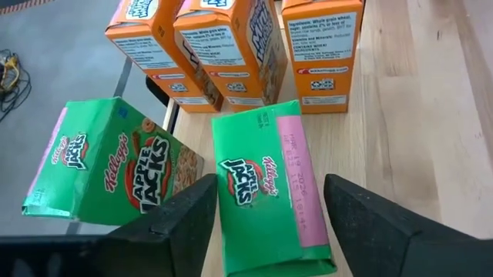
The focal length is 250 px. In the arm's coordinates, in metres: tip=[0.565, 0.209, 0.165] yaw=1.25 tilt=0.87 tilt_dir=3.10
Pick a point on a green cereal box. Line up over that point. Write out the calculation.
Green cereal box: pixel (269, 193)
Going straight down, the gripper lands at: (271, 184)
Offset right in the picture ≈ 0.001 m
Offset up in the picture ≈ -0.006 m
Picture right, in the arm's axes = (cos(yaw), sin(yaw)) = (cos(1.25), sin(1.25)) = (0.315, 0.949)
Picture up, in the arm's axes = (-sin(yaw), cos(yaw)) = (-0.949, 0.315)
Move = offset right × picture right + offset up × picture up = 0.001 × (0.315, 0.949) + (-0.006) × (-0.949, 0.315) = (0.006, -0.001) m
Goal = tip + move = (0.565, 0.209) + (0.006, -0.001) = (0.571, 0.208) m
Distance to move = √(0.006² + (-0.001)²) = 0.006 m
Lined up to begin with (within 0.02 m)? 0.006 < 0.02, so yes
